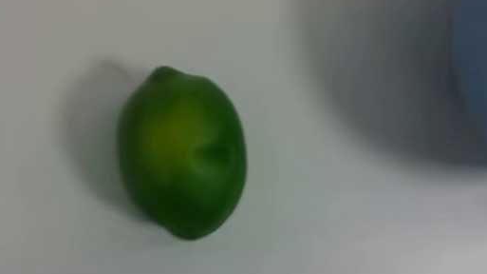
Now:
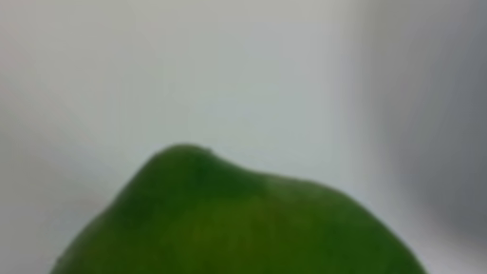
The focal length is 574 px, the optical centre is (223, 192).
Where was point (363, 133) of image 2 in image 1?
[315, 58]
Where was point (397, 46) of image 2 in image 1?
[340, 9]
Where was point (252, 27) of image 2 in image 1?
out of view
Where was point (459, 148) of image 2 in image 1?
[368, 76]
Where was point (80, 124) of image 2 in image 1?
[146, 21]
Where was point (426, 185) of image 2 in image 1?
[347, 95]
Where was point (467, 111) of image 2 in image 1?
[375, 55]
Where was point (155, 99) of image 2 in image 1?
[194, 14]
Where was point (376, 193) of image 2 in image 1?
[318, 95]
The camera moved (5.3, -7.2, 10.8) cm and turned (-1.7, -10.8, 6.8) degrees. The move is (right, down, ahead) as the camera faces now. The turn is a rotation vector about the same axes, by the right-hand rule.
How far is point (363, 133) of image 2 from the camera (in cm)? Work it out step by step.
Same point in image 1: (315, 58)
Lens distortion: small
Without the rotation = (315, 58) rotated by (1.7, 10.8, -6.8) degrees = (413, 16)
Disparity in y = 16 - 133 = -117 px
Pixels from centre = 16 - 192 = -176 px
Depth = (focal length * move down - pixels from centre * move ahead) / disparity = (574 * (-7.2) - (-176) * 10.8) / (-117) = (-4132.8 - (-1900.8)) / (-117) = -2232 / (-117) = 19.1 cm
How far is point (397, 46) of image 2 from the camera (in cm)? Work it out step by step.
Same point in image 1: (340, 9)
Lens distortion: small
Without the rotation = (340, 9) rotated by (1.7, 10.8, -6.8) degrees = (435, -41)
Disparity in y = -41 - 46 = -87 px
Pixels from centre = -41 - 192 = -233 px
Depth = (focal length * move down - pixels from centre * move ahead) / disparity = (574 * (-7.2) - (-233) * 10.8) / (-87) = (-4132.8 - (-2516.4)) / (-87) = -1616.4 / (-87) = 18.6 cm
